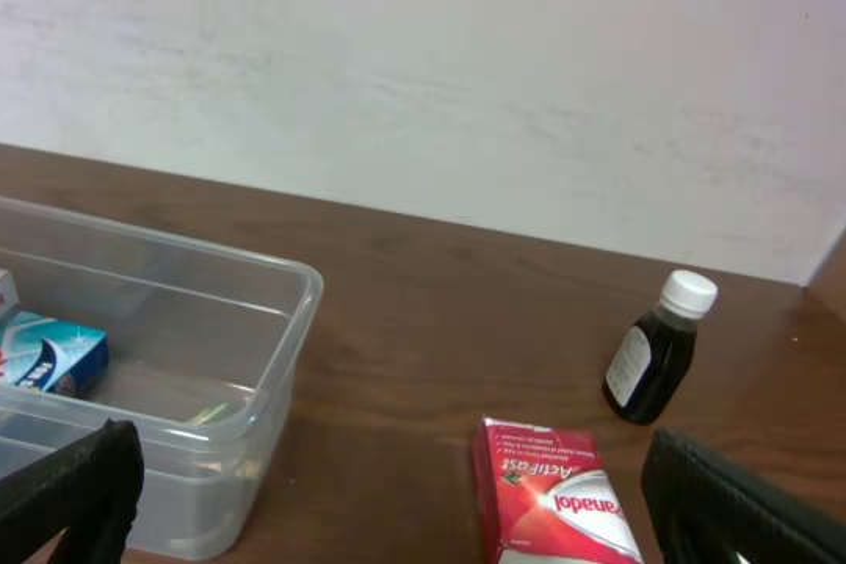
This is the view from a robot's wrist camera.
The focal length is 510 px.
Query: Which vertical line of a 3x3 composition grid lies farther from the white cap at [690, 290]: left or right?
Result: Left.
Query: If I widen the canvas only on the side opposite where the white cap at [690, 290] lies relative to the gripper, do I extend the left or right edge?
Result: Left.
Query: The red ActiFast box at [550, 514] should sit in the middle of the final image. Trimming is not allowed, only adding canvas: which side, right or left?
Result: Right.
